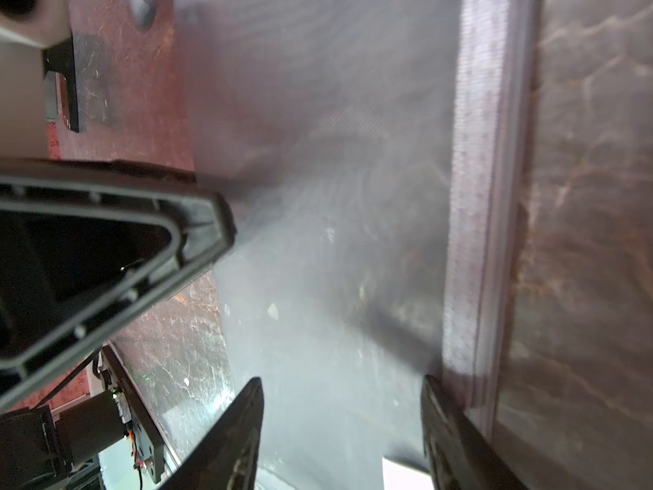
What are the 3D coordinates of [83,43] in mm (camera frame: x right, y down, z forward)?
(-242, -188, 281)

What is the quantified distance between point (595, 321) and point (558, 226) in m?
0.023

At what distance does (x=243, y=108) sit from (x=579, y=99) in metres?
0.127

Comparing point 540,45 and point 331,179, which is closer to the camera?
point 540,45

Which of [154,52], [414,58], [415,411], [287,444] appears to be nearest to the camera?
[414,58]

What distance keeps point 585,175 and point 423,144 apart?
0.039m

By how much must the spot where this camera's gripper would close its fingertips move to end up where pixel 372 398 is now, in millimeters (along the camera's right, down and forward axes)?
(14, 10, 18)

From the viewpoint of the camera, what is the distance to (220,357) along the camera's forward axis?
0.647 feet

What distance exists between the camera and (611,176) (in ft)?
0.189

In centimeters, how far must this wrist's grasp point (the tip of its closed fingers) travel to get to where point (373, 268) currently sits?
4.3

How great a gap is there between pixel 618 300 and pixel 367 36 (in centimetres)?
9.6

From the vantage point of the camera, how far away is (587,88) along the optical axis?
0.058 m

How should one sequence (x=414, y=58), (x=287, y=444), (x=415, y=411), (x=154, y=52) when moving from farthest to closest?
(x=154, y=52), (x=287, y=444), (x=415, y=411), (x=414, y=58)

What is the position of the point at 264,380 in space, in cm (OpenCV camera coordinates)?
(-3.6, 7.4, 16.5)

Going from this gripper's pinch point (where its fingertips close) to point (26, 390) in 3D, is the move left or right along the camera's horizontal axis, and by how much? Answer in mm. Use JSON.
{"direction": "left", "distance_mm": 80}

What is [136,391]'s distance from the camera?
0.375m

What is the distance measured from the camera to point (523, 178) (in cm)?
6.8

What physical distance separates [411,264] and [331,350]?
0.185 ft

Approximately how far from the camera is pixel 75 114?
337 mm

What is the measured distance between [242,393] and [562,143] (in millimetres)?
107

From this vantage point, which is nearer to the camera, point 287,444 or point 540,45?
point 540,45

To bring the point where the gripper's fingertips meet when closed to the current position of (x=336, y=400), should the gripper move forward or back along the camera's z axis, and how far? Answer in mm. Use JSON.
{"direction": "forward", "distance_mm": 32}

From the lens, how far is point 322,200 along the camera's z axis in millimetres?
112

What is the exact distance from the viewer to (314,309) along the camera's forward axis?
127mm

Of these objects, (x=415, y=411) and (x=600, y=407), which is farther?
(x=415, y=411)

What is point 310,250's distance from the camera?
121 mm

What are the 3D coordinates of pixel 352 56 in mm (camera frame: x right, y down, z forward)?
(9, -60, 92)
